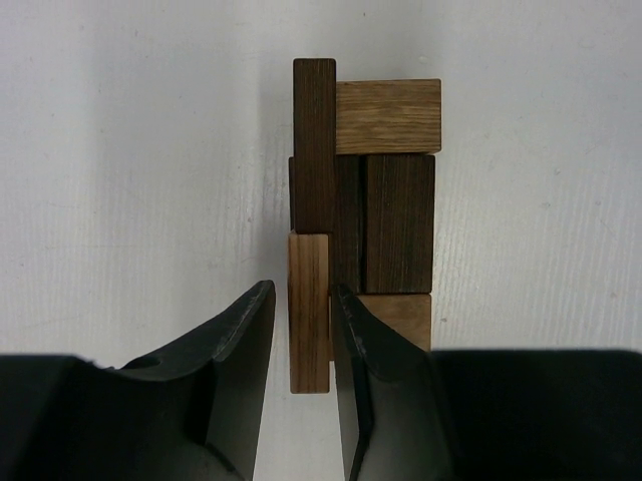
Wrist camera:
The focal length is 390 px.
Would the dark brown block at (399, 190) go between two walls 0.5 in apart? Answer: No
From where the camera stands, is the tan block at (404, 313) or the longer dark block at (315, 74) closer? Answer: The longer dark block
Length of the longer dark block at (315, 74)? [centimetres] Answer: 5.8 cm
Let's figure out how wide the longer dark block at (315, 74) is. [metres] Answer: 0.014 m
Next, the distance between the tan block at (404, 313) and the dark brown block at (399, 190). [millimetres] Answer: 53 mm
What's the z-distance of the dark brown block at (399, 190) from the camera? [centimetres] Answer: 16.4 cm
